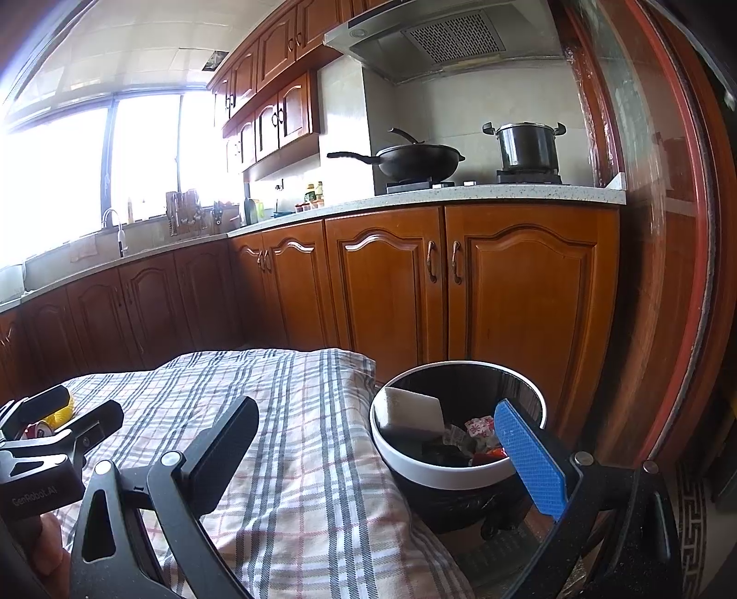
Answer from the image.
* **distance camera to the surface at x=517, y=205:** 56.2 centimeters
* **the surface at x=307, y=341 camera depth:** 125.3 centimeters
* **the white block at x=412, y=409 distance from viewpoint:** 29.9 centimeters
* **nearer to lens (the surface at x=453, y=308 / the surface at x=204, y=140):** the surface at x=453, y=308
* **the white block at x=412, y=409 to the surface at x=463, y=496 straight line:** 11.4 centimeters
